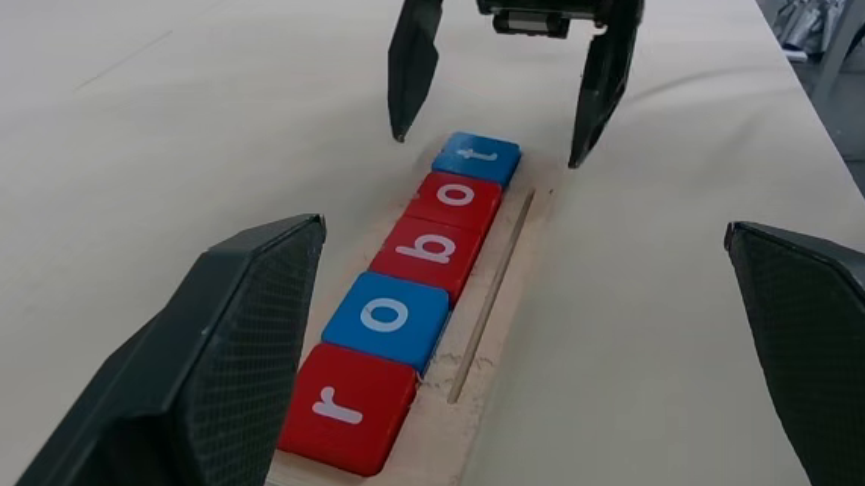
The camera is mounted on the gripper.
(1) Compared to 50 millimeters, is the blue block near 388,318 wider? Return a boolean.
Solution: false
